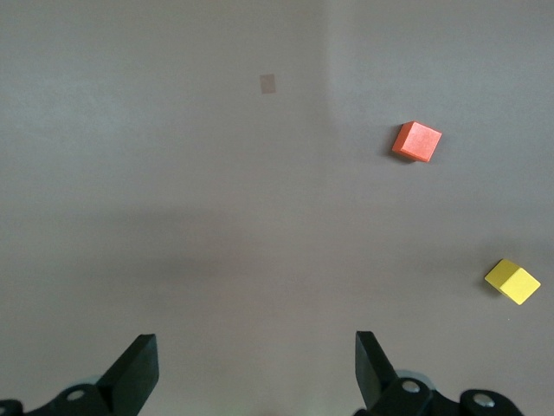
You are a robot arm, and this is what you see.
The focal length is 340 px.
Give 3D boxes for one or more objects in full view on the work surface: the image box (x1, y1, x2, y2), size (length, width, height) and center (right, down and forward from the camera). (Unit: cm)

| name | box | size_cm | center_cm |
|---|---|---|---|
| red cube | [392, 120, 441, 162] | [5.5, 5.3, 4.2] | [22.1, -10.5, 53.9] |
| yellow cube | [485, 259, 540, 305] | [5.9, 5.2, 4.2] | [40.6, 12.5, 57.7] |

